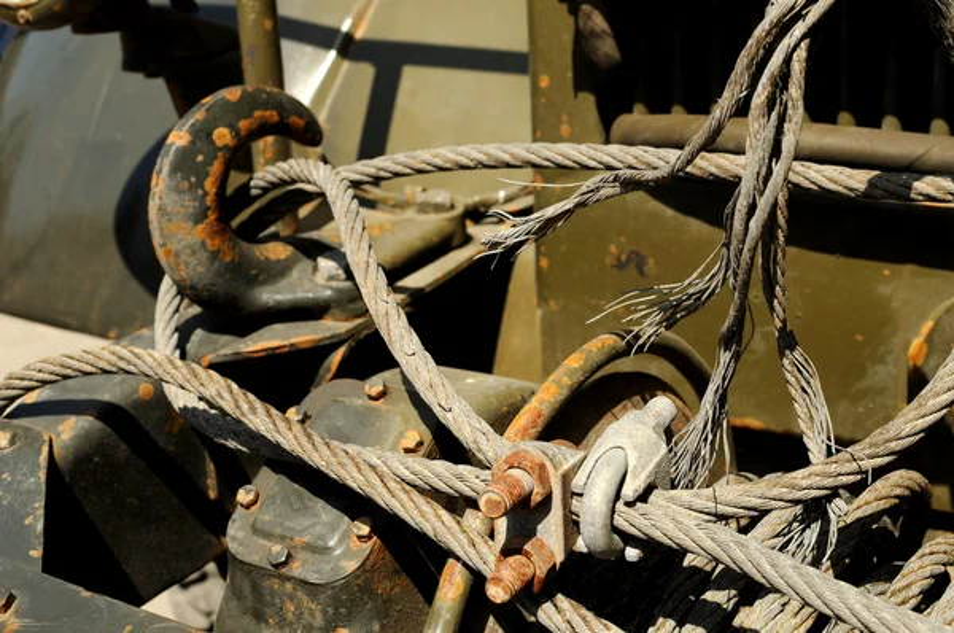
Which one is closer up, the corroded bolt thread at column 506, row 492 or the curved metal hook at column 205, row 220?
The corroded bolt thread.
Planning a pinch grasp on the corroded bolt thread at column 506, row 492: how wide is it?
1.5 centimeters.
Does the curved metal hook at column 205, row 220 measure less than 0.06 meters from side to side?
No.
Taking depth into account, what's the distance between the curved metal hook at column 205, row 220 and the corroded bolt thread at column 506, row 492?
34.7 centimeters.
